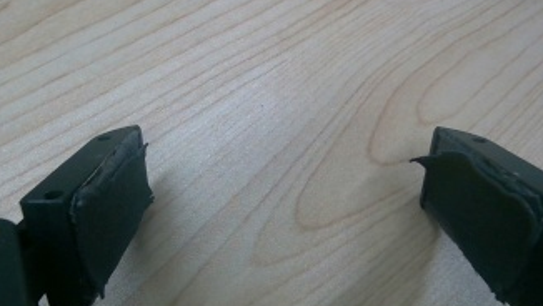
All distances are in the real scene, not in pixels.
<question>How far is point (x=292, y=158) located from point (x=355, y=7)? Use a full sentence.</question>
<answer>A string stretched from point (x=292, y=158) to point (x=355, y=7) would measure 6.7cm.</answer>
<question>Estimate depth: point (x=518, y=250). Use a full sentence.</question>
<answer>As far as I can tell, point (x=518, y=250) is 6.4cm from the camera.</answer>
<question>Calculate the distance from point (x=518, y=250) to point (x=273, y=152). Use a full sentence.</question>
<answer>The straight-line distance between point (x=518, y=250) and point (x=273, y=152) is 6.4cm.</answer>
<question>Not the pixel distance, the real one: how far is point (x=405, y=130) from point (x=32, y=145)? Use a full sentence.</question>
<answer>The estimated distance from point (x=32, y=145) to point (x=405, y=130) is 11.4cm.</answer>
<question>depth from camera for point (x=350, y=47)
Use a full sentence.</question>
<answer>The camera sees point (x=350, y=47) at a depth of 12.7cm.</answer>
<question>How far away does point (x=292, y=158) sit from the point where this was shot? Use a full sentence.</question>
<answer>The image puts point (x=292, y=158) at a depth of 10.8cm.</answer>
